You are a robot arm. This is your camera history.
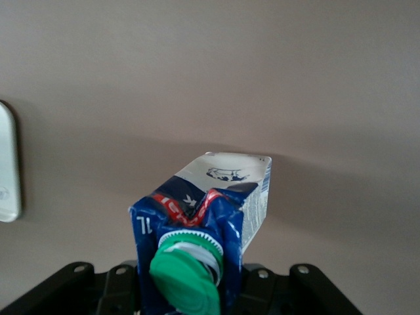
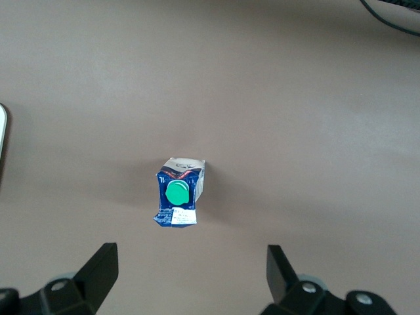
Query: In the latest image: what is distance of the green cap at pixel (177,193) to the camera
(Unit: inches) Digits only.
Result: 13.2
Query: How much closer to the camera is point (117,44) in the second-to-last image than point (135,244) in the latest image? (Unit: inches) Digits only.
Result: 9.2
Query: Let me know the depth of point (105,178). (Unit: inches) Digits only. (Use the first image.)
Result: 15.7
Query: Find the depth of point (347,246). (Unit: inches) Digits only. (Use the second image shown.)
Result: 22.0
